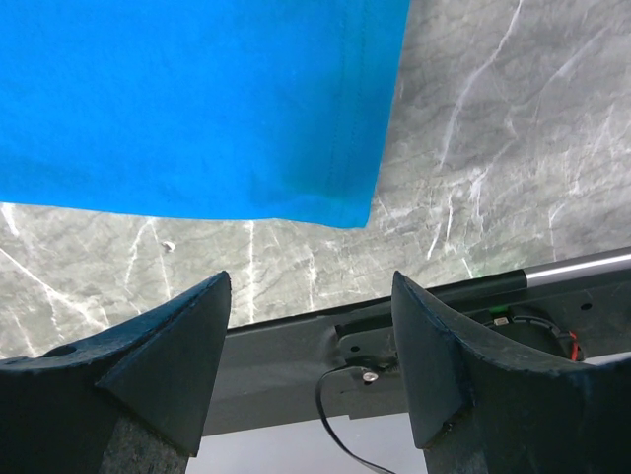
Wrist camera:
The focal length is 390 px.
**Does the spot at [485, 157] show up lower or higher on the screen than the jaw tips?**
The spot at [485, 157] is higher in the 2D image.

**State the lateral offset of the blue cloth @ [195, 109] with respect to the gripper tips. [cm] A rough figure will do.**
5cm to the left to line up with the blue cloth @ [195, 109].

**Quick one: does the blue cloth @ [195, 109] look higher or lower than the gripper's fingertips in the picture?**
The blue cloth @ [195, 109] is higher in the picture.

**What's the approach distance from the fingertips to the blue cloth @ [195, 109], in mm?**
67mm or so.

